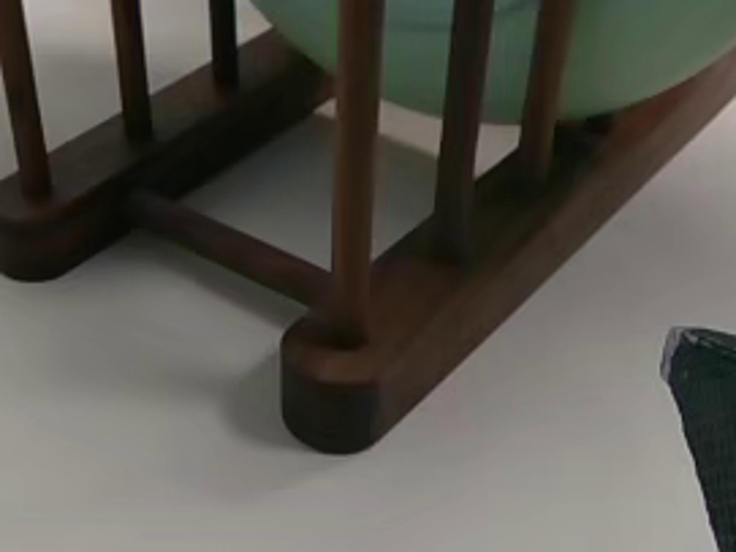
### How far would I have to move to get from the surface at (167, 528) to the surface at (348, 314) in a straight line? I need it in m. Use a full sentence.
From the surface at (167, 528) to the surface at (348, 314) it is 0.053 m.

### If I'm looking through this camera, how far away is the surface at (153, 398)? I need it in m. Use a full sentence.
The range from the camera to the surface at (153, 398) is 0.224 m.

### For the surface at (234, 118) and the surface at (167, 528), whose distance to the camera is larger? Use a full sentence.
Comparing how far the surface at (234, 118) and the surface at (167, 528) are from the camera, the farther is the surface at (234, 118).

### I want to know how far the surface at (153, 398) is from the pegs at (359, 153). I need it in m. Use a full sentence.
The distance of the surface at (153, 398) from the pegs at (359, 153) is about 0.074 m.

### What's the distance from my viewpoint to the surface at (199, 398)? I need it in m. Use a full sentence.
The depth of the surface at (199, 398) is 0.225 m.

